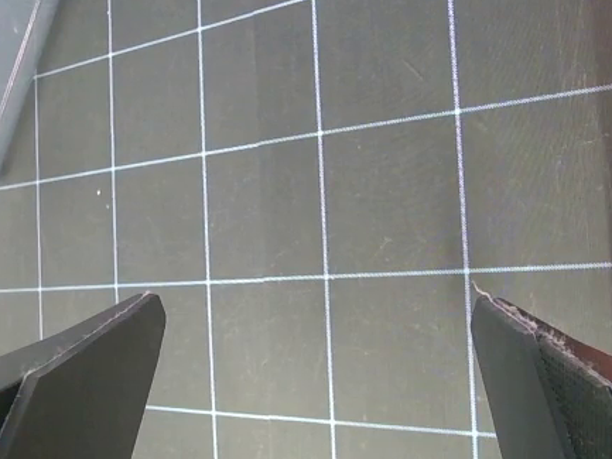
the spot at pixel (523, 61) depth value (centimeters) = 35.7
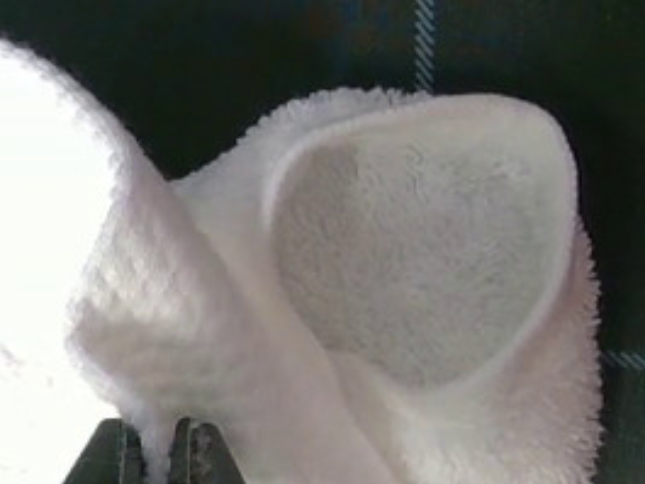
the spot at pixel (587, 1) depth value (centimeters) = 15.6
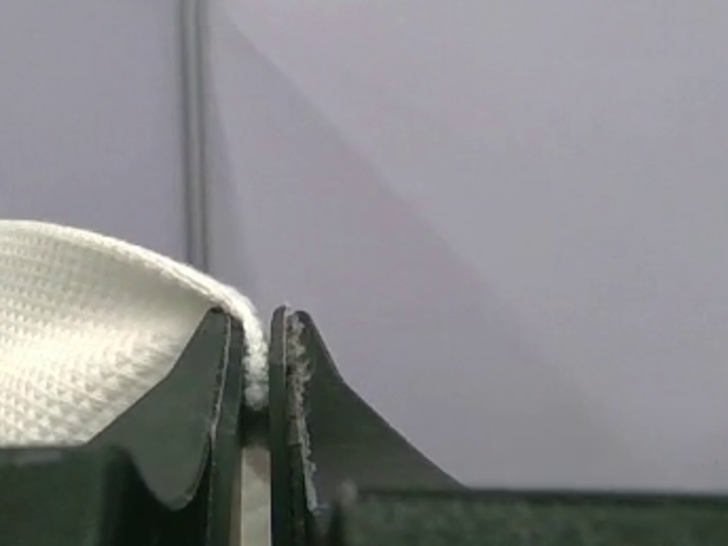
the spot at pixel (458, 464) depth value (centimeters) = 98.3
